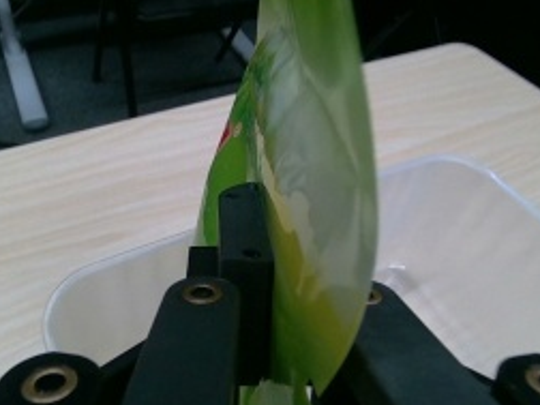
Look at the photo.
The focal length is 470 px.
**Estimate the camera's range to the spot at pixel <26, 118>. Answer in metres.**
1.276

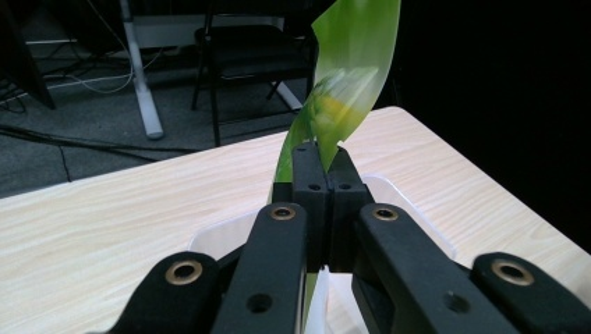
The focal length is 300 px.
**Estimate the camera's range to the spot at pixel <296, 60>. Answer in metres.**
1.207

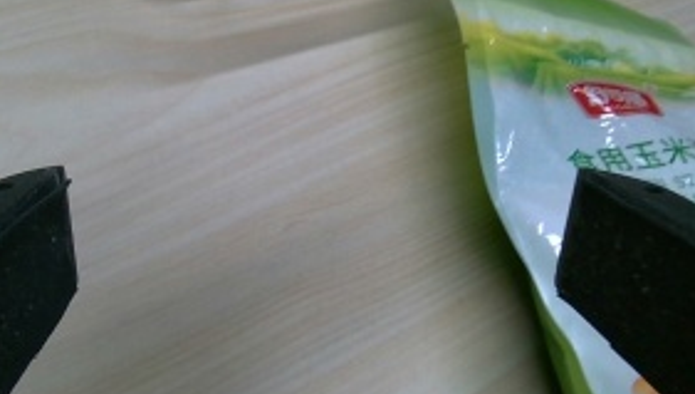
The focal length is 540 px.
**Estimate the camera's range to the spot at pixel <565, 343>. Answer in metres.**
0.170

